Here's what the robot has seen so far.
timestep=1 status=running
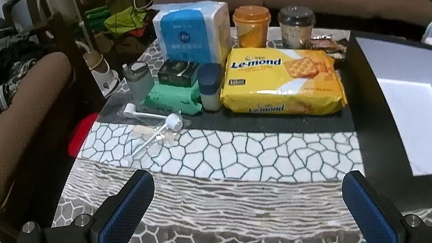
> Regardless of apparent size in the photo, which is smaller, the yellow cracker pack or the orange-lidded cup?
orange-lidded cup
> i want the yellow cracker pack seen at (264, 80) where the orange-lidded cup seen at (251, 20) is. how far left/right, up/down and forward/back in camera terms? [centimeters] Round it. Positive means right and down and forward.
(-2, -13, 4)
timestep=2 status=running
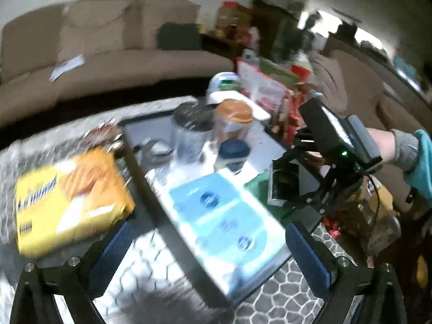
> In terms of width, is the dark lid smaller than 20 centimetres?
Yes
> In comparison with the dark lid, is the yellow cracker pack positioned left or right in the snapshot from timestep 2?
left
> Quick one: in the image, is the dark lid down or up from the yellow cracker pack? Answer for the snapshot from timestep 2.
up
